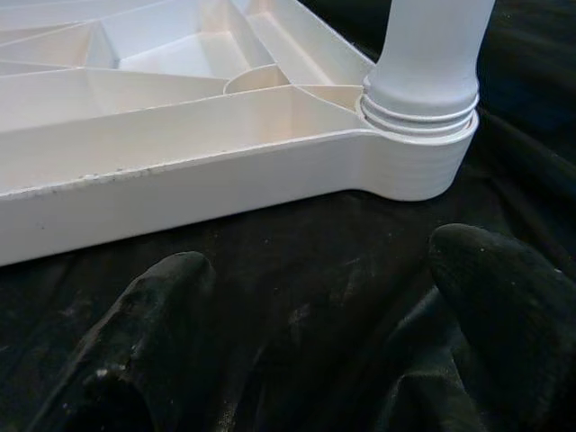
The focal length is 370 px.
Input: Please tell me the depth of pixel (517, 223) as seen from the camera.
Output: ~6.3in.
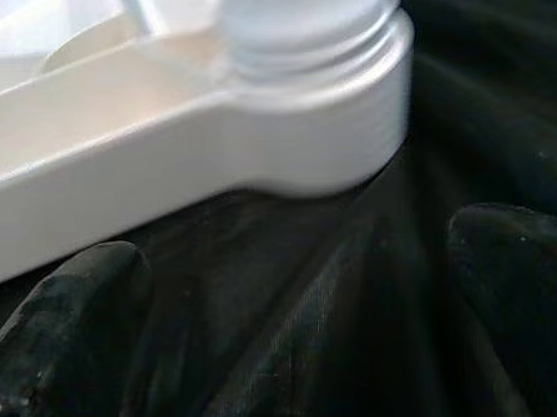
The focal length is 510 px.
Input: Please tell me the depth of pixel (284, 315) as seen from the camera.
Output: ~4.6in.
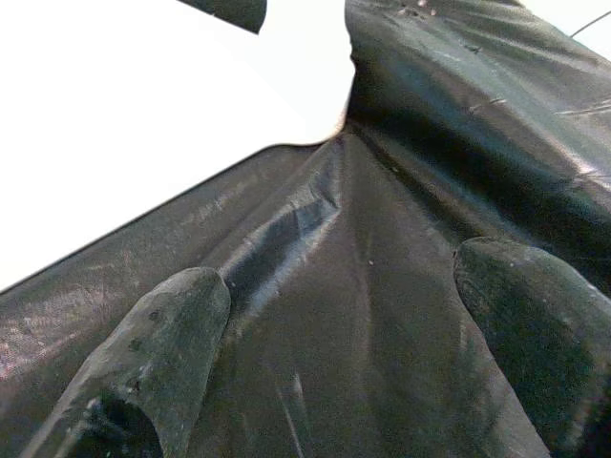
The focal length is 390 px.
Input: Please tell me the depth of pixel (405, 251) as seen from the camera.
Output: ~5.6in.
